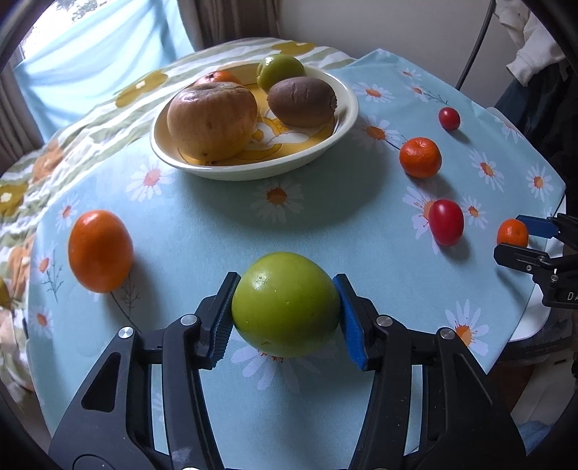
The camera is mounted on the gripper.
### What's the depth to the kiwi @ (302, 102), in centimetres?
Around 17.2 cm

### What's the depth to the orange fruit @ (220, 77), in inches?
Around 7.3 in

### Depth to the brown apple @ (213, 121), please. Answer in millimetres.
Around 131 mm

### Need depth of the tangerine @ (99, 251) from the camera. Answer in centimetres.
Around 10.4 cm

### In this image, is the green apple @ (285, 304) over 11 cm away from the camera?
No

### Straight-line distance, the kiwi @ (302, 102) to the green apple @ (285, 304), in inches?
Around 6.4 in

